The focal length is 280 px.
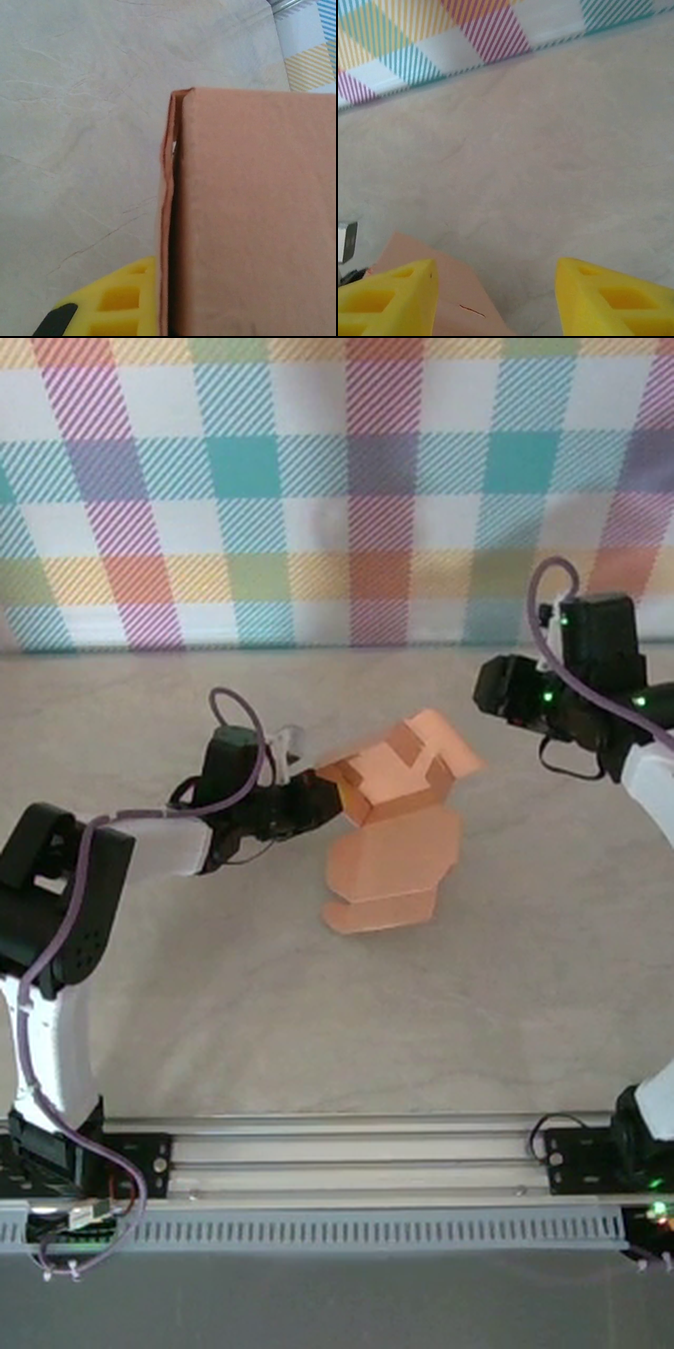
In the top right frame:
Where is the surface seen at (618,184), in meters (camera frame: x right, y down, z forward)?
(0.131, 0.020, 0.328)

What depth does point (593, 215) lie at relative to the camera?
1.079ft

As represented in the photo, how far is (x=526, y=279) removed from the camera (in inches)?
13.27

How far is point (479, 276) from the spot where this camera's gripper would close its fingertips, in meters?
0.291

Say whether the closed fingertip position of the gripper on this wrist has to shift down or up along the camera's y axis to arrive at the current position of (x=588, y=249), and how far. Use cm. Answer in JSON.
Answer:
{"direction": "down", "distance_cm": 5.8}

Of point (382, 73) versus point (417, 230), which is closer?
point (417, 230)

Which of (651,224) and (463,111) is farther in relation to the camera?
(463,111)

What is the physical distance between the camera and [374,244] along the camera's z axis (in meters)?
0.452

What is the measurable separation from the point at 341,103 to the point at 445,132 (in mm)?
334

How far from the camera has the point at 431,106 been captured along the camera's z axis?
0.498m

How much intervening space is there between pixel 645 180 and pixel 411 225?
34.0 cm

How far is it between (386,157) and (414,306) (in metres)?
0.482

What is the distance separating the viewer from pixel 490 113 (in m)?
0.437

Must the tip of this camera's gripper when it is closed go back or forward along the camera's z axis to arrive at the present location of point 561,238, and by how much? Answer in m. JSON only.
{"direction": "forward", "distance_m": 0.243}

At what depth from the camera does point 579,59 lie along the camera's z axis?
402 mm

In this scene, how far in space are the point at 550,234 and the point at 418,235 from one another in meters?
0.209

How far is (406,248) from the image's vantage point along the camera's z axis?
0.914 feet

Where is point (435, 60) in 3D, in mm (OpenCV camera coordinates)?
(-127, -192, 485)

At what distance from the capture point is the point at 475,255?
14.67 inches

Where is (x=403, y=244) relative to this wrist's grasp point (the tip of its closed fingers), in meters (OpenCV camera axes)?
(-0.105, 0.045, 0.191)

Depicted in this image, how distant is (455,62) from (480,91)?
0.268 ft

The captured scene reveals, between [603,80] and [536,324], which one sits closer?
[536,324]

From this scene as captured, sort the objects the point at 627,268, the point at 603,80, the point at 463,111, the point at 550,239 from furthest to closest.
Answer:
the point at 463,111 > the point at 603,80 > the point at 550,239 > the point at 627,268

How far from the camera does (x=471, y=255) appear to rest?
0.375m

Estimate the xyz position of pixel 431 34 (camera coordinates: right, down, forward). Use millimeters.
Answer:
(-118, -212, 427)

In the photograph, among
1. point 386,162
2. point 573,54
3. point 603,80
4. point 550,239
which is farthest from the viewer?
point 386,162

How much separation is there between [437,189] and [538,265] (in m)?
0.196
